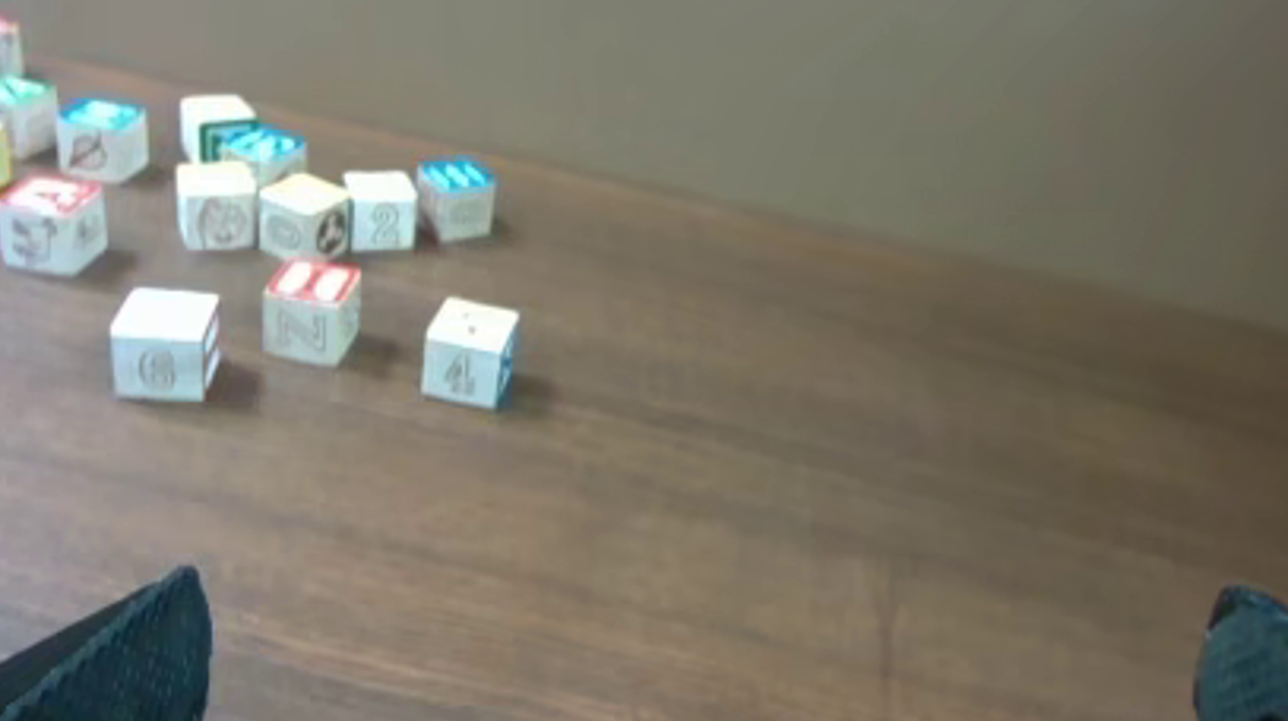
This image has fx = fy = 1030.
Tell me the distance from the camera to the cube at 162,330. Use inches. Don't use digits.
Fourteen inches
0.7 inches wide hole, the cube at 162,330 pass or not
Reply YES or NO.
NO
